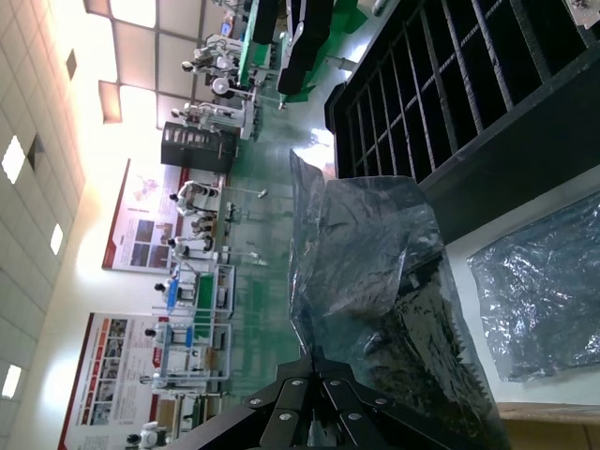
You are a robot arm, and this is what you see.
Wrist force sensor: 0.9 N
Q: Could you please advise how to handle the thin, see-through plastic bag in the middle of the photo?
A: Gently, to avoid tearing it
Q: What's the distance from my viewpoint to the black container at (450,93)?
A: Around 1.6 feet.
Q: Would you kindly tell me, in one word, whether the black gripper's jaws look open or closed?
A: Closed
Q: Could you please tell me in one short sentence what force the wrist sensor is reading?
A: The wrist force sensor is reading 0.9 N.
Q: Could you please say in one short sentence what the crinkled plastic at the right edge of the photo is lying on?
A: The crinkled plastic is lying on a white surface.
